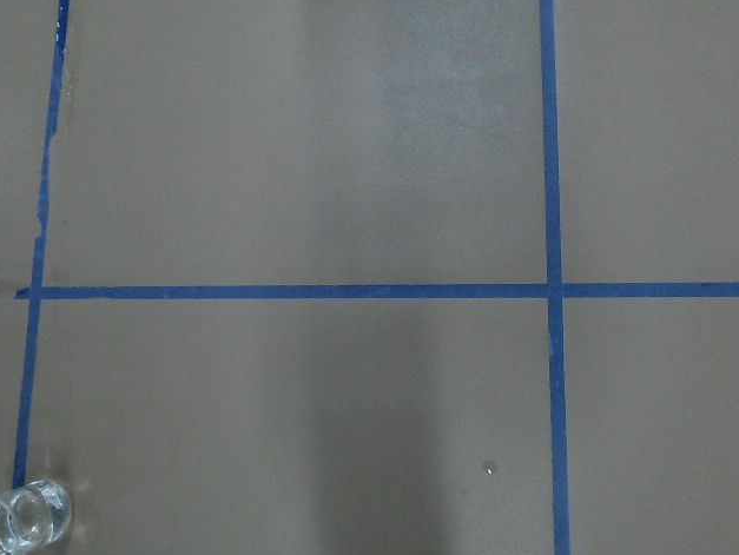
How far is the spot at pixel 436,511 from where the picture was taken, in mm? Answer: roughly 375mm
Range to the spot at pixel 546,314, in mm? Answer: roughly 380mm
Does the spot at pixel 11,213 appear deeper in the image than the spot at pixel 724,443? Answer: yes
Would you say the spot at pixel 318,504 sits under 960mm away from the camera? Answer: yes
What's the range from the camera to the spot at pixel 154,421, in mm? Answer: roughly 411mm
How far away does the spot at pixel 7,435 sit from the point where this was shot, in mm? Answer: roughly 428mm
